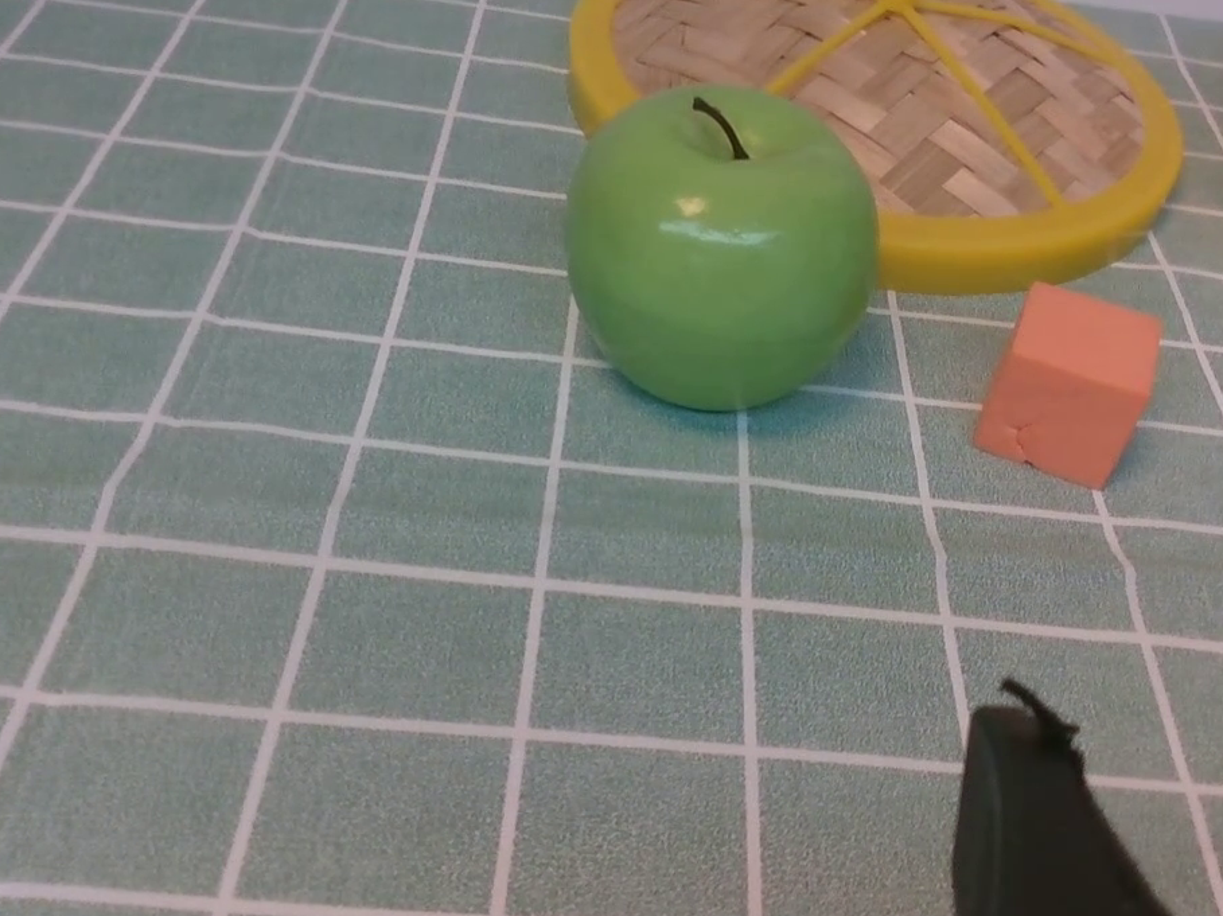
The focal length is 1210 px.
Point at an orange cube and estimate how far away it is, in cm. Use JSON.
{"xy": [1077, 373], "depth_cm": 30.8}
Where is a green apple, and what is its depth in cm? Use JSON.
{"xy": [717, 198], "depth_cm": 28.1}
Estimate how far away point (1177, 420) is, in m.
0.35
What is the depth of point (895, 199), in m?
0.38
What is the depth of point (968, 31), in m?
0.42
